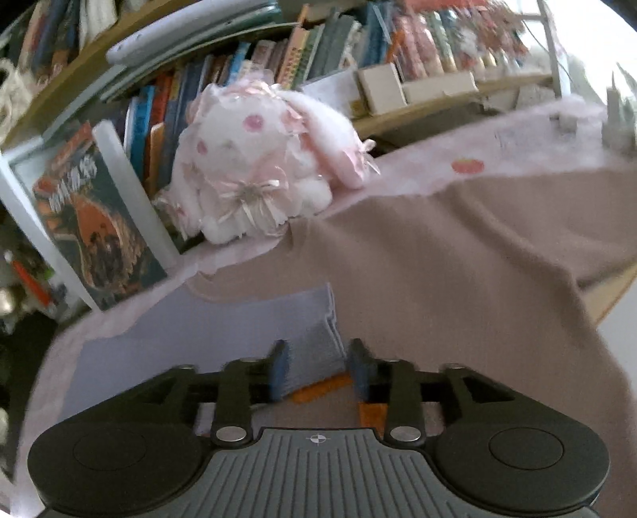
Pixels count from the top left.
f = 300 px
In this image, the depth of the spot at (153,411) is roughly 6.3 centimetres.
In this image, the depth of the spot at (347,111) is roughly 38.4 centimetres.
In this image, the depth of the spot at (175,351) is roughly 21.2 centimetres.
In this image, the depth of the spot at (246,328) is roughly 20.5 centimetres.
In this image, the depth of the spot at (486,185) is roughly 22.9 centimetres.
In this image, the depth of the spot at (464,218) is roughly 21.0 centimetres.
